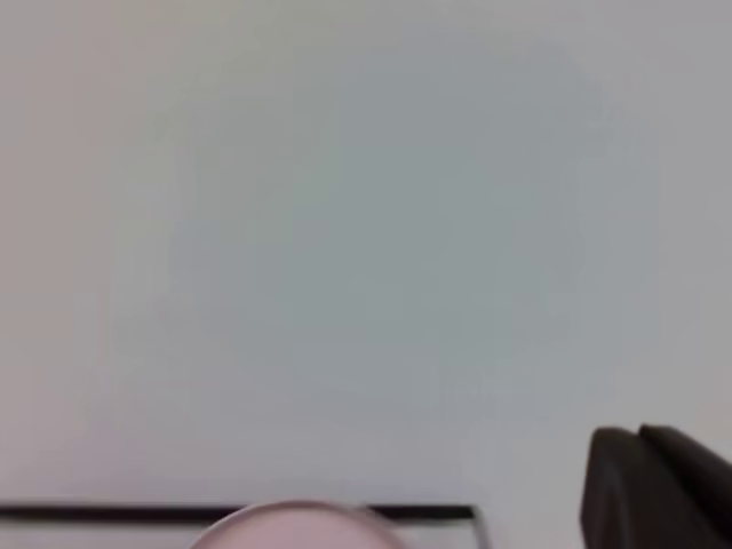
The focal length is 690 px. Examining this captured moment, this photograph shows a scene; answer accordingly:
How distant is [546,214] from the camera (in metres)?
0.435

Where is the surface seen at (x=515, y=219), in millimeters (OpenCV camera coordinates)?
(101, -48, 436)

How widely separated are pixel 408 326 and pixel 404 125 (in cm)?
12.8

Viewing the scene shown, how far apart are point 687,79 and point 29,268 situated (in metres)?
0.417

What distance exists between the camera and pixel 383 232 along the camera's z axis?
436 mm

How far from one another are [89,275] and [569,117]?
12.14 inches

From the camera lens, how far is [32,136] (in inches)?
16.05

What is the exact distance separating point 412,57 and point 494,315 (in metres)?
0.167

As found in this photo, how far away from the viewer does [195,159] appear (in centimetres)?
41.6

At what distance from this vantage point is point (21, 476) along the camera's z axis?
1.546 ft

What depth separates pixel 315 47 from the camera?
0.401m

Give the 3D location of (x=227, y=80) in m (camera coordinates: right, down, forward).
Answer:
(-0.073, -0.124, 0.404)

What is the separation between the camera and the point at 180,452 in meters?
0.475

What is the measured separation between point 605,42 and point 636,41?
19 mm

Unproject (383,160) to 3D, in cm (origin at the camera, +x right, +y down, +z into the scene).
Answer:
(1.8, -8.2, 42.3)

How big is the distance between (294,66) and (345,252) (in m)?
0.114

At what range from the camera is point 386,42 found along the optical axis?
15.83 inches

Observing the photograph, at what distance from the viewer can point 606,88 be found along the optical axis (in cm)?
42.0
